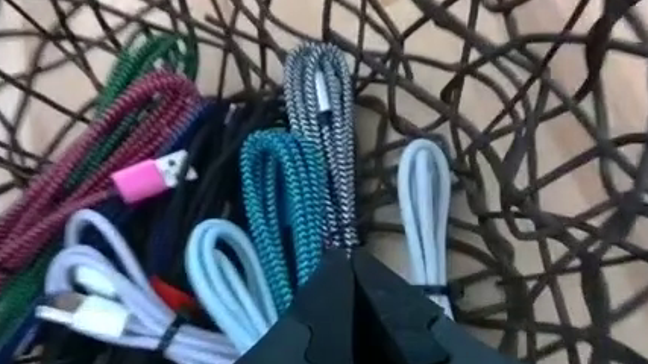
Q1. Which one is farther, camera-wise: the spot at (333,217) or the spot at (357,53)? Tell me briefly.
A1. The spot at (357,53) is more distant.

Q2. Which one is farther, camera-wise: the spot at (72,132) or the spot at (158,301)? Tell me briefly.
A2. The spot at (72,132) is more distant.

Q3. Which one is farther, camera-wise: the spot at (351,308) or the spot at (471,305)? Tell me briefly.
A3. The spot at (471,305) is more distant.

